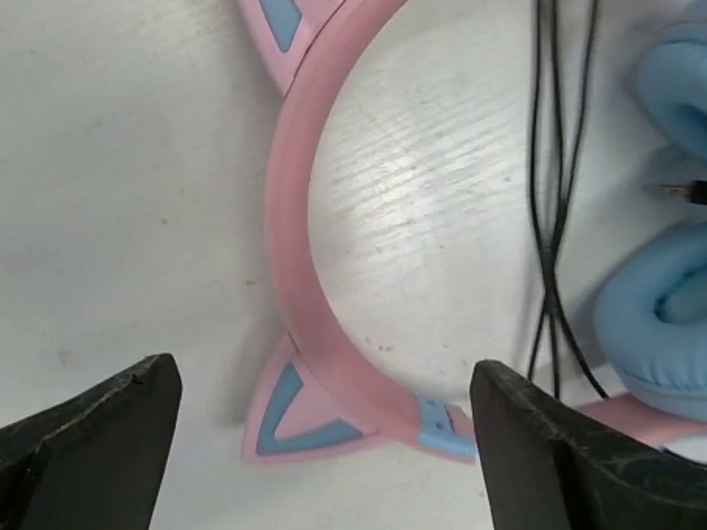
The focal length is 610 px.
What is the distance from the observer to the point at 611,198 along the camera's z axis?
0.230 m

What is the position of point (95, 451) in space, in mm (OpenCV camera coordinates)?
(-44, 32, 101)

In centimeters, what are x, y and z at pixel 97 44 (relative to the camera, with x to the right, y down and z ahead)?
(-7.3, -6.3, 17.7)

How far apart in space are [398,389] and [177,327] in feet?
0.265

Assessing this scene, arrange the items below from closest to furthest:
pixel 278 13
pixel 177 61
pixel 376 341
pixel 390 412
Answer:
pixel 278 13, pixel 177 61, pixel 390 412, pixel 376 341

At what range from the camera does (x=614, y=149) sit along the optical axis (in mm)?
225

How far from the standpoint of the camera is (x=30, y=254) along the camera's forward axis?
189mm

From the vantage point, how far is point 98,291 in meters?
0.197

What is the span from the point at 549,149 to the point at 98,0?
0.152 metres

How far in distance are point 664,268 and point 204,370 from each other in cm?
16.6

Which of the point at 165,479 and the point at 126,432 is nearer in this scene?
the point at 126,432

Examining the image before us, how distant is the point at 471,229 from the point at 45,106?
143 mm

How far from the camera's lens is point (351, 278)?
0.710 ft

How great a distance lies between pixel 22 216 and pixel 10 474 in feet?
0.424

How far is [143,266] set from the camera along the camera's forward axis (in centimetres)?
19.8

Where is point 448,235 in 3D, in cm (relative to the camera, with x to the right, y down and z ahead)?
(3.4, -1.0, 22.0)

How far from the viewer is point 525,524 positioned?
4.10 inches

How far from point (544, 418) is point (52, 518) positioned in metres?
0.078

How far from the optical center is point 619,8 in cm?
21.0

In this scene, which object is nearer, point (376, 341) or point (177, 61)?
point (177, 61)

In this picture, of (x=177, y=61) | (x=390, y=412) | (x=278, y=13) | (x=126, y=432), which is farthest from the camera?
(x=390, y=412)

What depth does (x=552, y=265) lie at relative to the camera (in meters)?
0.233

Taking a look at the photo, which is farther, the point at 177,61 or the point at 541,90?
the point at 541,90
